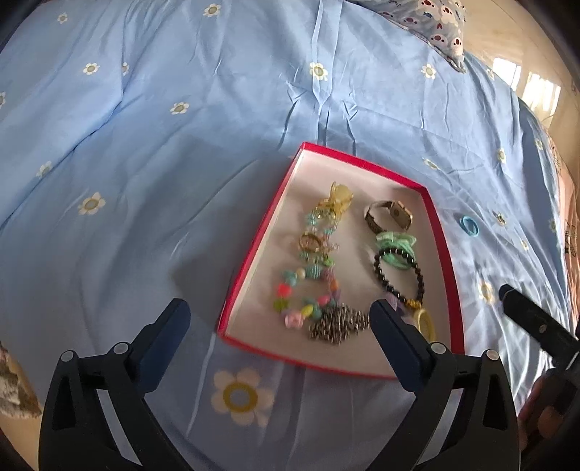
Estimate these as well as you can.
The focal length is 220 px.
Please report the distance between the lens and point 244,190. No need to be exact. 25 cm
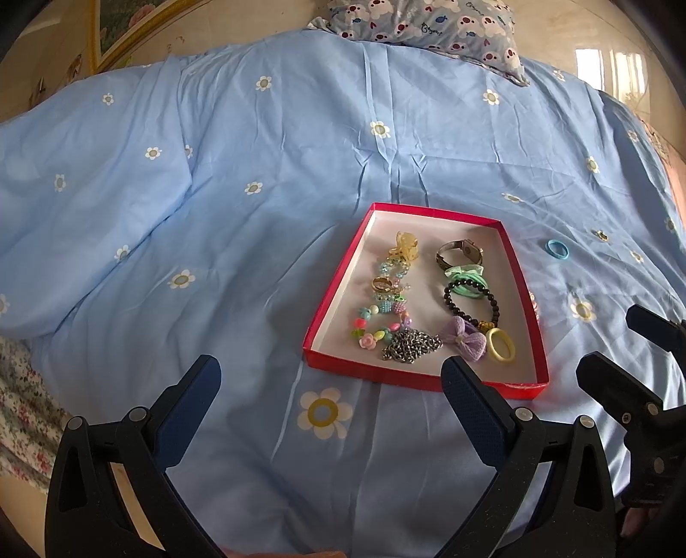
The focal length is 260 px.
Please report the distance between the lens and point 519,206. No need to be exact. 41 cm
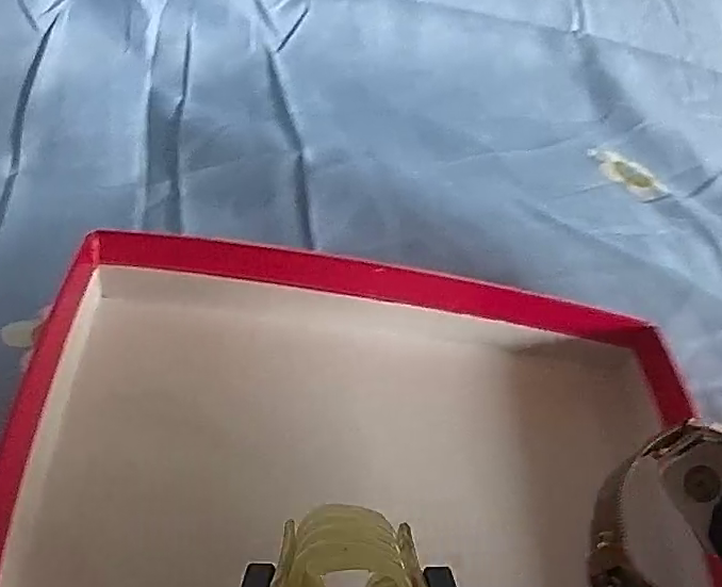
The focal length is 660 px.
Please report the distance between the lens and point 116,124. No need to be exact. 31 cm
